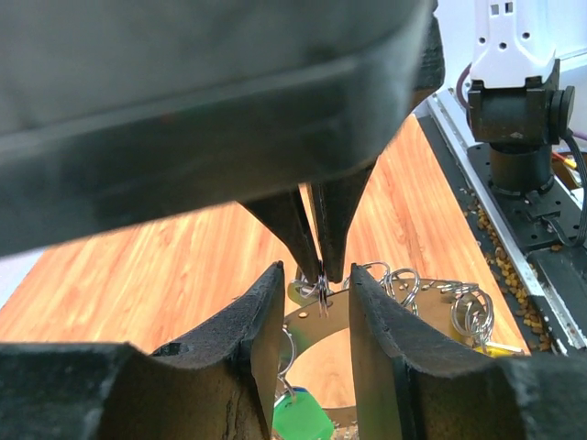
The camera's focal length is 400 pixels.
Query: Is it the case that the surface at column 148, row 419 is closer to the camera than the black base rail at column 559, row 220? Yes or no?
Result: Yes
